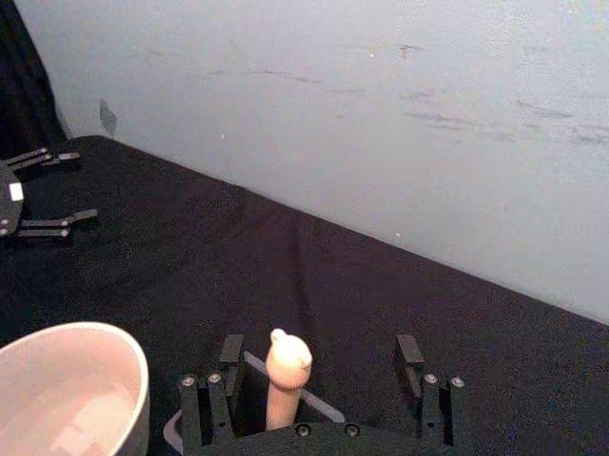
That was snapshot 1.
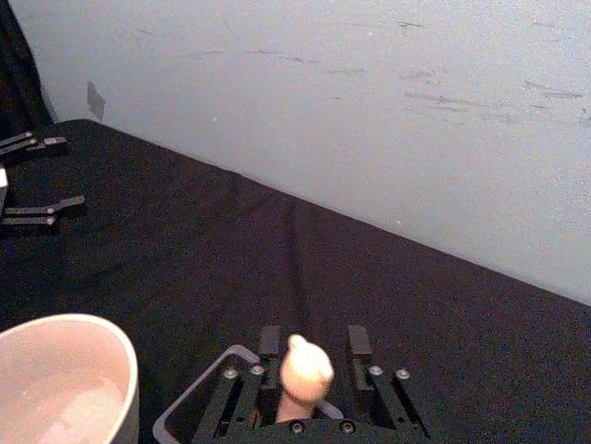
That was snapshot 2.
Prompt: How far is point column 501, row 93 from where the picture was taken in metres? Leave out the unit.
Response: 0.316

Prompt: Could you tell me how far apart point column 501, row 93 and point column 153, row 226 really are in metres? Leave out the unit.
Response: 0.395

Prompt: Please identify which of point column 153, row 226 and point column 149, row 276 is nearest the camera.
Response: point column 149, row 276

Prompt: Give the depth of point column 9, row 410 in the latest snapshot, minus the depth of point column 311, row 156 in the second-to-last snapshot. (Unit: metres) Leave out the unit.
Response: -0.202

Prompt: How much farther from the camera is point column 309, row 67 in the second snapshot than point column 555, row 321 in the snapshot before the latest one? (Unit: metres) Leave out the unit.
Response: 0.068

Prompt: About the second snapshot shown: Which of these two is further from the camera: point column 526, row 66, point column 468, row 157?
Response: point column 468, row 157

